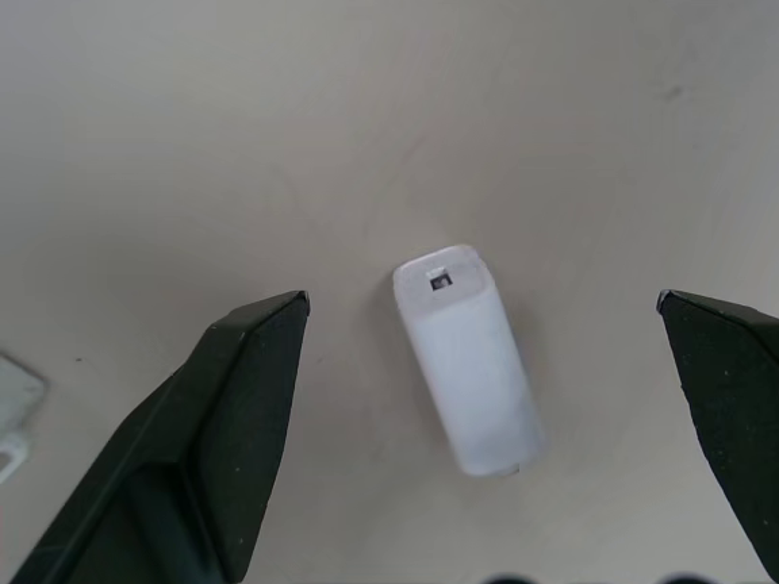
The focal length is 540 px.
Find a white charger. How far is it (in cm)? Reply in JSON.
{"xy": [468, 356], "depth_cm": 11.7}
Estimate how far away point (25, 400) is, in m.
0.14
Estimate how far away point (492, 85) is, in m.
0.12
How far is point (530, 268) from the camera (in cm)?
14.2
